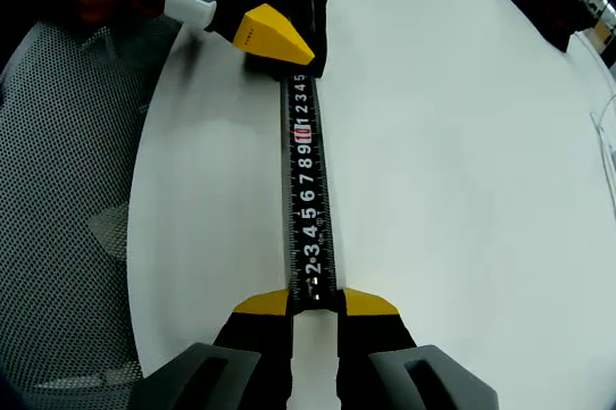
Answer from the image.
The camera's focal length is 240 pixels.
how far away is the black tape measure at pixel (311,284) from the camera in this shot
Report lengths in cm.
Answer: 10.7
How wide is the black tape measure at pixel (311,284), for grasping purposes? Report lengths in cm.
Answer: 2.3
